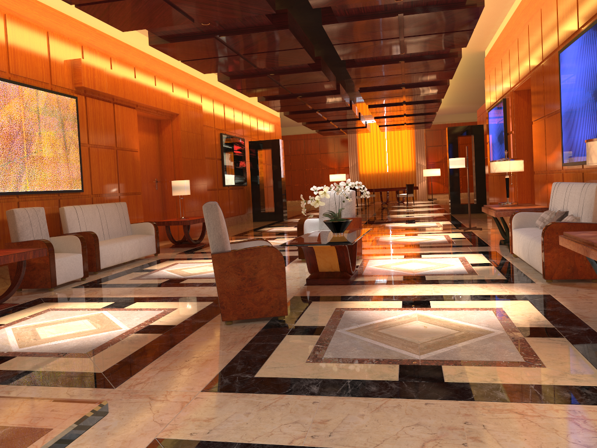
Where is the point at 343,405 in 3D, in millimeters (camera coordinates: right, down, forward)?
(217, 970, 2485)

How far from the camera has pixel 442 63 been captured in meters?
10.1

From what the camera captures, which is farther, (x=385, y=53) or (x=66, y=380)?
(x=385, y=53)

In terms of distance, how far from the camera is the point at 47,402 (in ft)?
2.67

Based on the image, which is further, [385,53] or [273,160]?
[273,160]

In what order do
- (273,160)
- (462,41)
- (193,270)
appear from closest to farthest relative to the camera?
(193,270) < (462,41) < (273,160)

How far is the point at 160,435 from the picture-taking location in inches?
89.4

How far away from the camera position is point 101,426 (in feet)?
7.83

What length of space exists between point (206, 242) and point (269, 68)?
3695 millimetres

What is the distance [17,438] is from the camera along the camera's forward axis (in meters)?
0.70

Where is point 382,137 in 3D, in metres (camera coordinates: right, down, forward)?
(4.28, -3.34, 26.42)

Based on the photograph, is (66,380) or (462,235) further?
(462,235)

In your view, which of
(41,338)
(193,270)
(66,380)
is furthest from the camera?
(193,270)

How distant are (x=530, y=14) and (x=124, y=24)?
6.15 m

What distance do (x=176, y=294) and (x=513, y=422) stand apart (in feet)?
12.5

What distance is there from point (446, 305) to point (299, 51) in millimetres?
5594

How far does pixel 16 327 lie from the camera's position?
170 inches

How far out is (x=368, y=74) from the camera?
10.7 meters

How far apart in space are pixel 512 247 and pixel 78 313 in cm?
511

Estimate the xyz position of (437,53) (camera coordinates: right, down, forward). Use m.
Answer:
(2.60, -2.79, 9.65)

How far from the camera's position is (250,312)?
158 inches

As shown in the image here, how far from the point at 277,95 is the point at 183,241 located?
503 cm

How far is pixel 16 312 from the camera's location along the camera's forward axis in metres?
4.88
